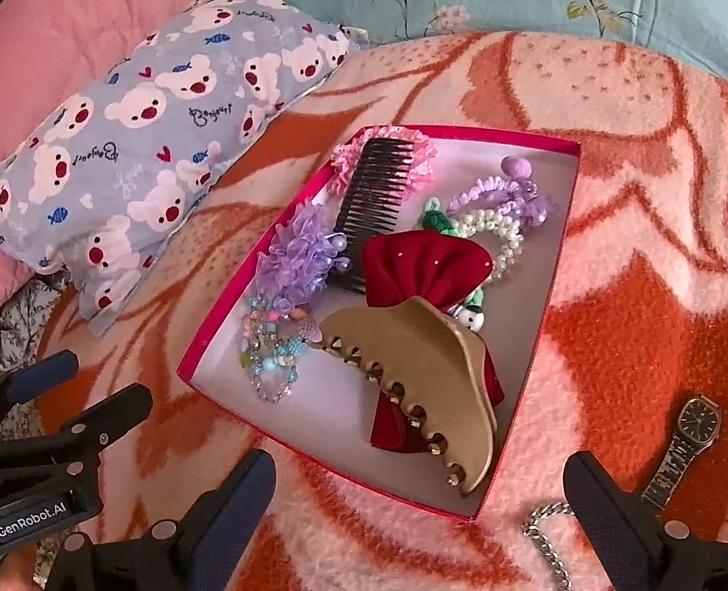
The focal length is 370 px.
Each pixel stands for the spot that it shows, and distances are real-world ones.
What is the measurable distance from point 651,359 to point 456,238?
0.14m

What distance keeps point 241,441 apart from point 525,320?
0.610 feet

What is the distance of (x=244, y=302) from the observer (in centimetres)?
27.4

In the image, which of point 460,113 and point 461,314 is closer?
point 461,314

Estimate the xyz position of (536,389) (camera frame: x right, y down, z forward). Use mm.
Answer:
(93, 50, 179)

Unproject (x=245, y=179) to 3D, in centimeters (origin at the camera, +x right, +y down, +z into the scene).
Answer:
(-14.6, -14.4, 42.0)

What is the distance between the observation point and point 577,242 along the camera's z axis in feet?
0.73

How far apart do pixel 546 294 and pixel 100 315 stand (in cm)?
45.6

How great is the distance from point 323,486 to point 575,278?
0.654 feet

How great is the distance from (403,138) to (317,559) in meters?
0.30

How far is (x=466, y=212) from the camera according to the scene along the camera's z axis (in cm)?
25.0

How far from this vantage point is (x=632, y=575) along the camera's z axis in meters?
0.05

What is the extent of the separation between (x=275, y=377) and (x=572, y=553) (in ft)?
0.66

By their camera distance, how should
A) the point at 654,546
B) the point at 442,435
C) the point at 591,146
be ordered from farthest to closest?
the point at 591,146, the point at 442,435, the point at 654,546

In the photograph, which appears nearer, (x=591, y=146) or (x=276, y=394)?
(x=276, y=394)

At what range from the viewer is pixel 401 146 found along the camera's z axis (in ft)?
0.90

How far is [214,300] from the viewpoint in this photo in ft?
1.00

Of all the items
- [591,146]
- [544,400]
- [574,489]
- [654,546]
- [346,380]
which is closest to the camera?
[654,546]

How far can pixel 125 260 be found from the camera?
0.36m

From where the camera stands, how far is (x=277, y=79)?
0.44 meters

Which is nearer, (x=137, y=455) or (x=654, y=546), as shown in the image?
(x=654, y=546)

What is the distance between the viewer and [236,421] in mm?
220

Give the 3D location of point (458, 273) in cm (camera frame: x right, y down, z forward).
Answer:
(5.1, -1.3, 19.8)
